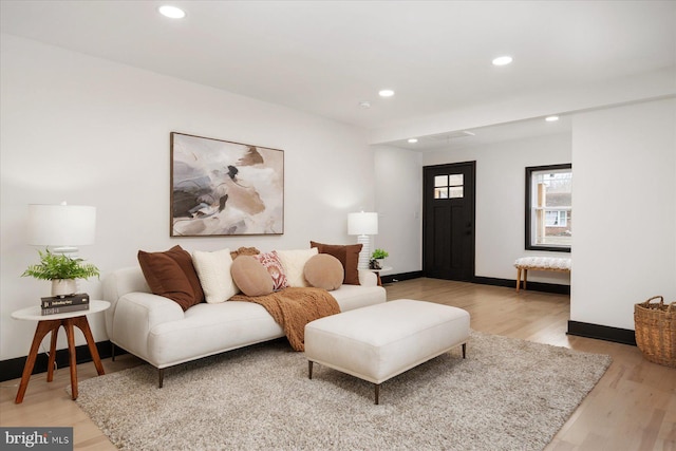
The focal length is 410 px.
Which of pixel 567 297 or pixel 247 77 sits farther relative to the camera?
pixel 567 297

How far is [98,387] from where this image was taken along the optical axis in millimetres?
2707

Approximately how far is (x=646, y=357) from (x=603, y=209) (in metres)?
1.35

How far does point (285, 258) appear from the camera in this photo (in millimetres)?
4137

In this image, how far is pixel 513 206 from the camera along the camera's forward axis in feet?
21.7

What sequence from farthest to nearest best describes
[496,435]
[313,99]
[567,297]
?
1. [567,297]
2. [313,99]
3. [496,435]

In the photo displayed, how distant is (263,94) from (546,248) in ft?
15.5

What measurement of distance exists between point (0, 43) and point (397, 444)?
144 inches

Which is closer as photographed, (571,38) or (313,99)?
(571,38)

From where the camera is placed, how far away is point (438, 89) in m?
4.10

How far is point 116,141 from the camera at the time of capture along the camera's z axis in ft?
11.3

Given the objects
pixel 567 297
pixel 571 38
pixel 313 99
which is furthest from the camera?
pixel 567 297

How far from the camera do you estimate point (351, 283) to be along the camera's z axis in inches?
171

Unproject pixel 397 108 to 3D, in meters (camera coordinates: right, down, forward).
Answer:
(0.70, -1.37, 4.80)

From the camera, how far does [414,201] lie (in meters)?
7.54

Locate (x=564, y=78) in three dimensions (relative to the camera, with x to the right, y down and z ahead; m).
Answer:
(2.07, -1.34, 3.75)

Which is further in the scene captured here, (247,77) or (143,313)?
(247,77)

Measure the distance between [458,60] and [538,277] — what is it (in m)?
4.21

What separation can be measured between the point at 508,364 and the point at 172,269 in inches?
104

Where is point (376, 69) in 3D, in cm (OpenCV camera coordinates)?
(33, -135, 356)

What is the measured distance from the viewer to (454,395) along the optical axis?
2.57 metres

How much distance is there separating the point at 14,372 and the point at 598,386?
4.07m

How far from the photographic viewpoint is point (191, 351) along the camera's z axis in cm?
281
